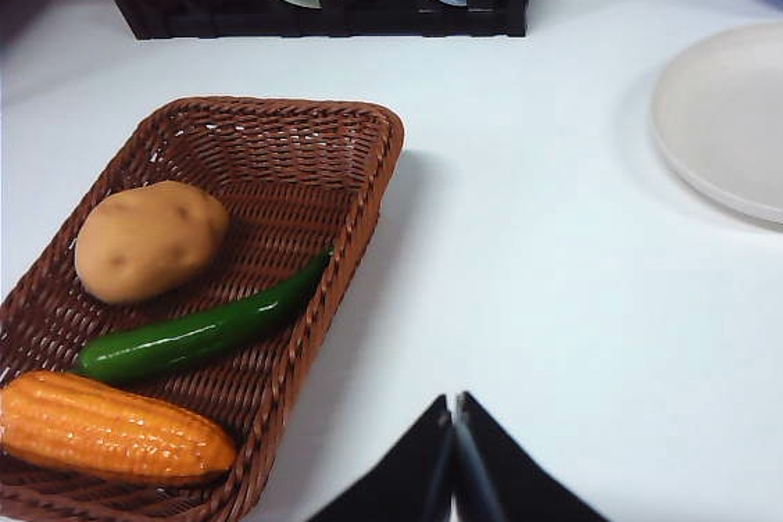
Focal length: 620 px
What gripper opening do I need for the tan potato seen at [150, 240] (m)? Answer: Best guess: 0.061 metres.
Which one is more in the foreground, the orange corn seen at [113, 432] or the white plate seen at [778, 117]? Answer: Looks like the orange corn.
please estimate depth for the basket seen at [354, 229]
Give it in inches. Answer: Depth: 13.7 inches.
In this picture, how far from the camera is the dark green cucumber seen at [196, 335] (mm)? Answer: Its depth is about 342 millimetres.
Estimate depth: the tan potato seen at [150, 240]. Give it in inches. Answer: Maybe 13.8 inches.
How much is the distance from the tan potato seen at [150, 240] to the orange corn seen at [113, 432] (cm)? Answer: About 11.1 centimetres, straight-line.
